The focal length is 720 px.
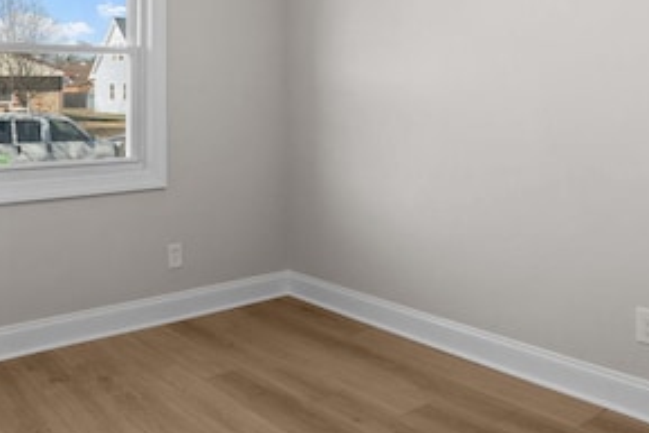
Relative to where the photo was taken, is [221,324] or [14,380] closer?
[14,380]

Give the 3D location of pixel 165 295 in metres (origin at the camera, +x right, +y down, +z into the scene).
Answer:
(-0.85, 0.40, 3.88)

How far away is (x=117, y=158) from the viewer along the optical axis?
12.3 feet

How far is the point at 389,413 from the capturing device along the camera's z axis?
285cm

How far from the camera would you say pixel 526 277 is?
311 centimetres

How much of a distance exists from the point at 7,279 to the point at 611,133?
269 centimetres

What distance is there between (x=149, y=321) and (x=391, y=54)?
6.11 ft

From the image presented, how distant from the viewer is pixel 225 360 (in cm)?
337

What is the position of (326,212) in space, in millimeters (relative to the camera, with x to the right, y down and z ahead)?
(9, -39, 4094)

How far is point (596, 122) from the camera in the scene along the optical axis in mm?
2776

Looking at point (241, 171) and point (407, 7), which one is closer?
point (407, 7)

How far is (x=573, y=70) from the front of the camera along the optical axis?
2814 mm

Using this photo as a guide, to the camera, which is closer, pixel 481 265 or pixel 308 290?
pixel 481 265

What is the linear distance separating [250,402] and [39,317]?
1.21 metres

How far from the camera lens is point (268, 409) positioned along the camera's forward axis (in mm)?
2877

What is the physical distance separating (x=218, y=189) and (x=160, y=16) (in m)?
1.01

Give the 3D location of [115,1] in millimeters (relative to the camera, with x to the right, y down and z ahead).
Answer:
(-1101, -1135, 3626)

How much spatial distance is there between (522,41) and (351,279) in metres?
1.63

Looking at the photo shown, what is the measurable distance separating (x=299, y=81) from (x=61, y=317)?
181 centimetres

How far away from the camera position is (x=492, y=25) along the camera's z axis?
121 inches

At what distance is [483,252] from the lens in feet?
10.7
